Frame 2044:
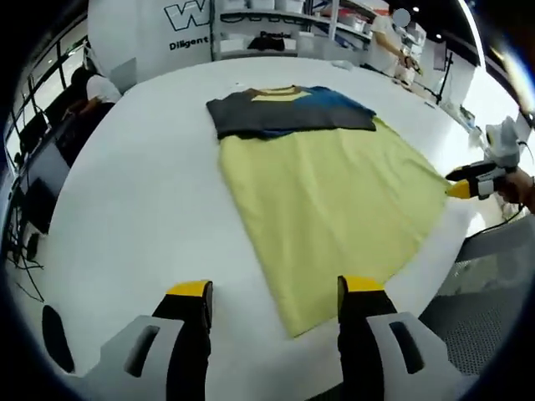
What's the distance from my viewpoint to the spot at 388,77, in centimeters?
~101.1 cm.
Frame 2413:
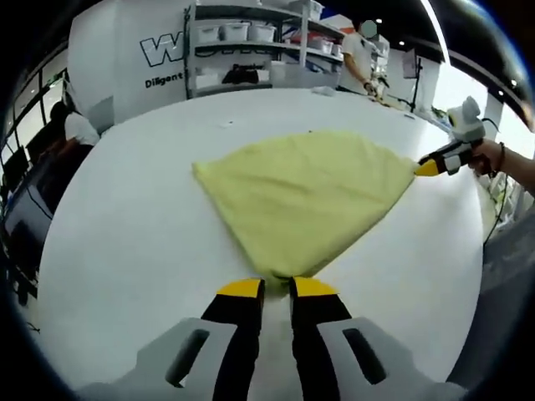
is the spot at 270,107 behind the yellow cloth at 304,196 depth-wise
Yes.
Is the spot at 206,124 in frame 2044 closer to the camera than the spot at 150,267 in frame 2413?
No.
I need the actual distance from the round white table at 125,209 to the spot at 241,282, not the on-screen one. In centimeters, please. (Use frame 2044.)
~16.6 cm.
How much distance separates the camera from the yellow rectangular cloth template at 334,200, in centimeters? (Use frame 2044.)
~18.2 cm.
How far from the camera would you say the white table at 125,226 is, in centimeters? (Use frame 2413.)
~15.9 cm.
